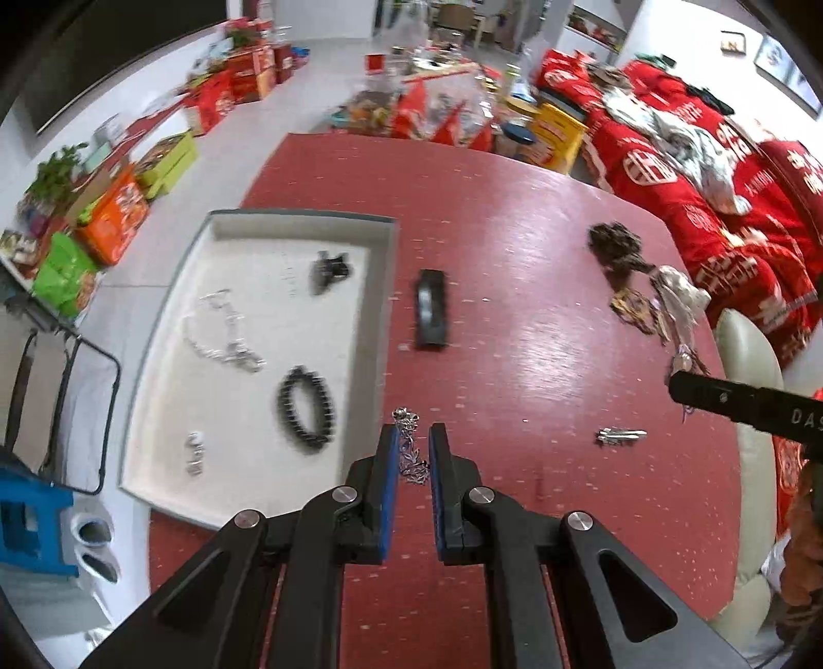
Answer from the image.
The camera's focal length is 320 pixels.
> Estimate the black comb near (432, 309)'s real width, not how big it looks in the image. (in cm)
3.0
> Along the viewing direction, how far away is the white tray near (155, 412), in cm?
20.8
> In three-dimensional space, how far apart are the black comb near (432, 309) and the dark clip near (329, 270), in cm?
10.1
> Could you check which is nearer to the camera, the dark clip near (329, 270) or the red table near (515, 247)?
dark clip
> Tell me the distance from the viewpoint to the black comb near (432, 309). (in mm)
290
